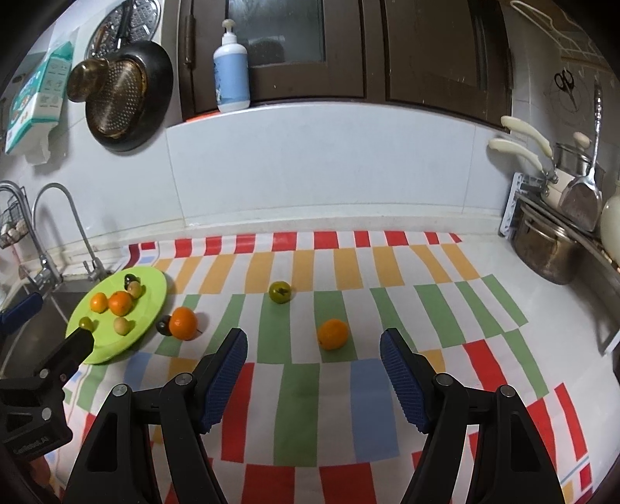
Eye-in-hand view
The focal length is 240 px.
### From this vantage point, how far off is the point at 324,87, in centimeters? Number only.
35.6

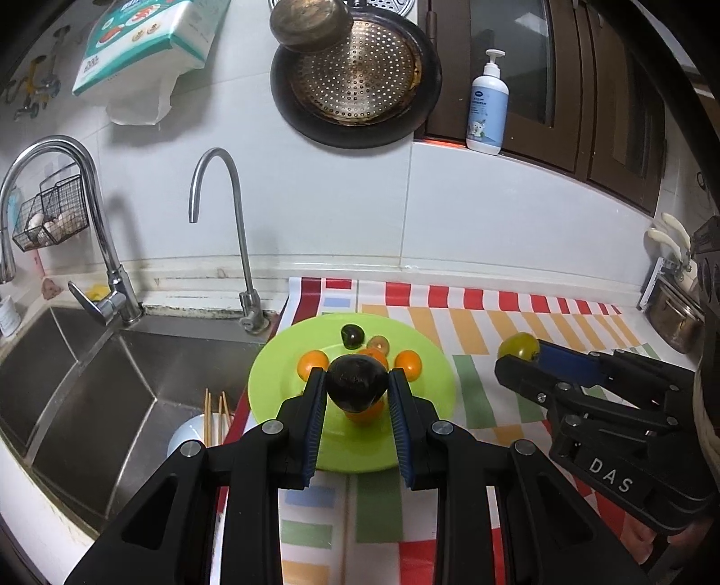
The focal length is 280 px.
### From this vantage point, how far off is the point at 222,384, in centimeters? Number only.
41.8

